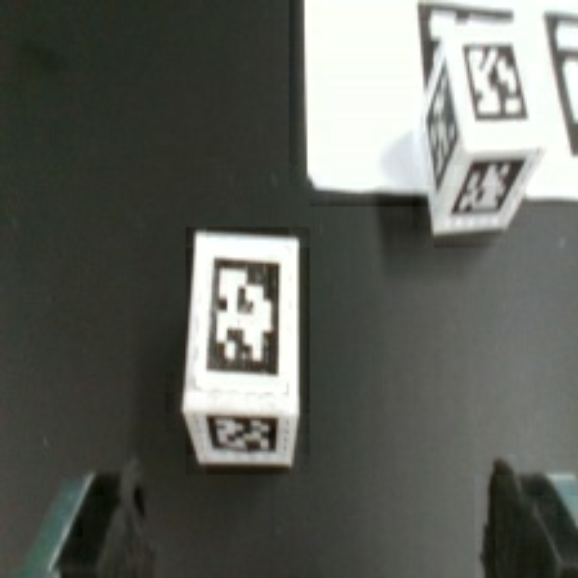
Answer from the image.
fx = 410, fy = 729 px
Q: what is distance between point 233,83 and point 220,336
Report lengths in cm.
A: 8.2
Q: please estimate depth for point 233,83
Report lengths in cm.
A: 17.2
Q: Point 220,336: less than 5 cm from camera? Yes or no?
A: No.
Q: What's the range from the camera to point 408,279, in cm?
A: 15.4
